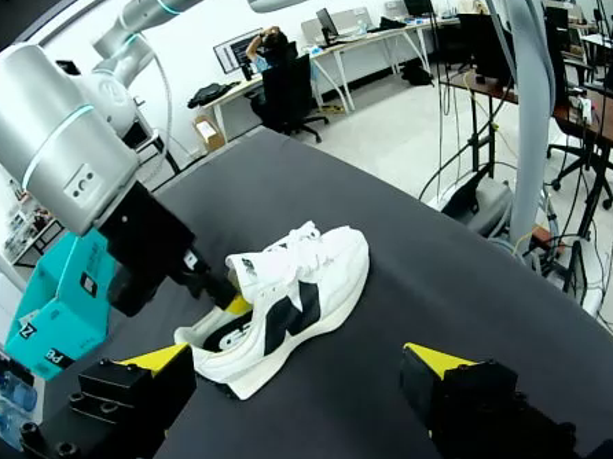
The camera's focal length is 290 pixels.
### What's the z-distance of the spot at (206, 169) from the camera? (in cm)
98.7 centimetres

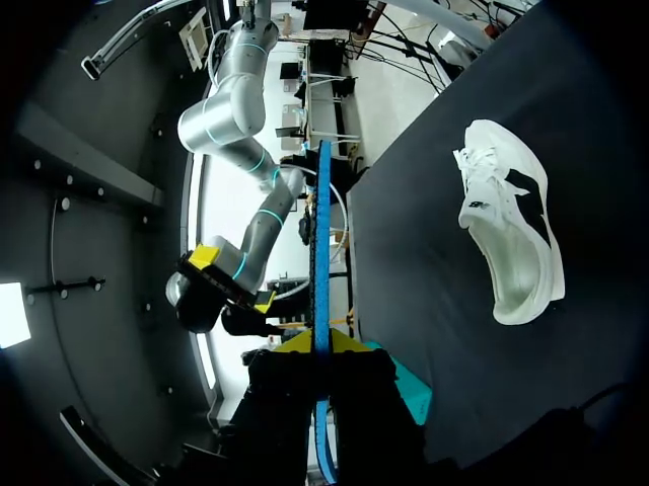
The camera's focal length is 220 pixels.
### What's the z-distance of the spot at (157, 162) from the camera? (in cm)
243.8 centimetres

